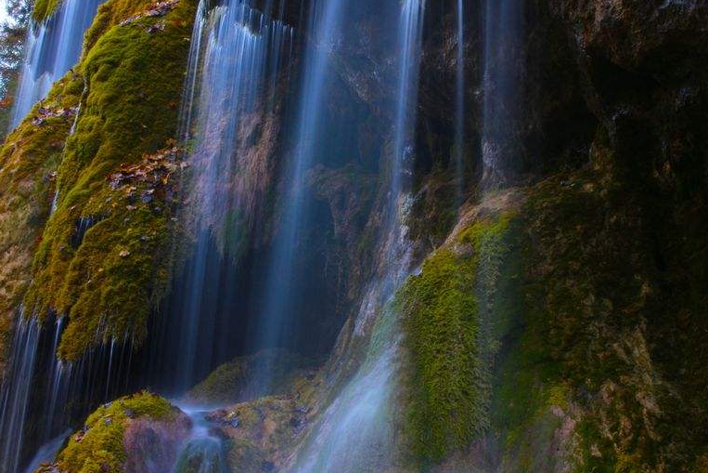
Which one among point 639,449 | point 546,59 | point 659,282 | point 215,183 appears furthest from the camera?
point 215,183

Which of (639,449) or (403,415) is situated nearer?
(639,449)

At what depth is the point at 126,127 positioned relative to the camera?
9.73 m

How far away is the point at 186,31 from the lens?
34.3 feet

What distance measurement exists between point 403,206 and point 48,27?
583 inches

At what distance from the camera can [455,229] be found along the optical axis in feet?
20.0

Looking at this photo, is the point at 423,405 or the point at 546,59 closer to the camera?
the point at 423,405

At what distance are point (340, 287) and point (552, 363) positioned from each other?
4.88 m

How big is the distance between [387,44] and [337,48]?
0.74m

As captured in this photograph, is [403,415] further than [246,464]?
No

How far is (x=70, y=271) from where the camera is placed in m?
8.56

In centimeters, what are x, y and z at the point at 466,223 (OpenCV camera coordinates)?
(104, -12, 593)

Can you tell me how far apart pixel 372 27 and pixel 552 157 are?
282 cm

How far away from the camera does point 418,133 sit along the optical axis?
25.7 feet

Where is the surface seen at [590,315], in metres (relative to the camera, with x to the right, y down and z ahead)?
(1.74, 0.58, 4.73)

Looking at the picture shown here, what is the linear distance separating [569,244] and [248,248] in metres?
5.25

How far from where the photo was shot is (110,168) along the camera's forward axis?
939 centimetres

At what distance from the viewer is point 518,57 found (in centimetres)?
611

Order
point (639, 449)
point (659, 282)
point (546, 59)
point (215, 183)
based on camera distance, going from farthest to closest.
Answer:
point (215, 183)
point (546, 59)
point (659, 282)
point (639, 449)

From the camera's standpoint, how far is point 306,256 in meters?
9.58

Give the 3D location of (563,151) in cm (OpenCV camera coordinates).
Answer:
(196, -79, 598)

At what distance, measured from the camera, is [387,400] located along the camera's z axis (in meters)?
5.03

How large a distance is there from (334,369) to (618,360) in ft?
11.7
